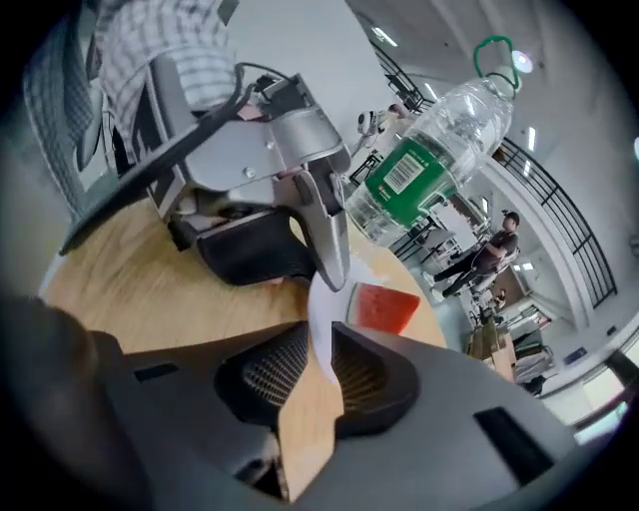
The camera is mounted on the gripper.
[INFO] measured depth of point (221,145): 2.5 in.
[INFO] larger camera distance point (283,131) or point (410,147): Point (410,147).
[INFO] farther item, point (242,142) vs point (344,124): Point (344,124).
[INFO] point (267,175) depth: 3.3 in.
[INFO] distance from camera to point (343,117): 91.9 in.
